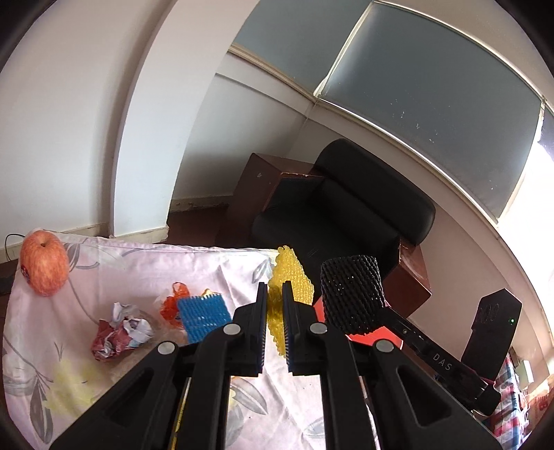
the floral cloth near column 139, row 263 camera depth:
11 inches.
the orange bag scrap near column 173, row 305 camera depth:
8 inches.
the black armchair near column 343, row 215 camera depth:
45 inches.
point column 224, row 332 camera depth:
3 inches.
